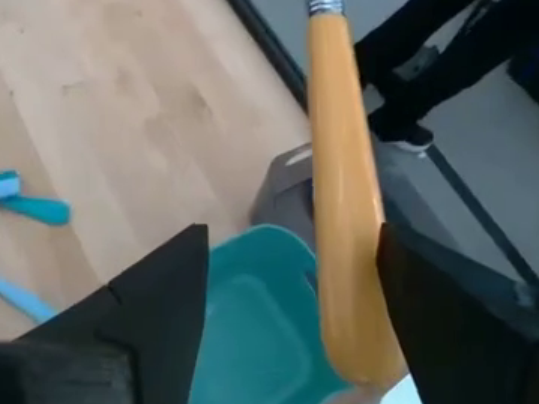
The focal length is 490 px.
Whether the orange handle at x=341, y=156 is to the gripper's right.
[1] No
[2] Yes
2
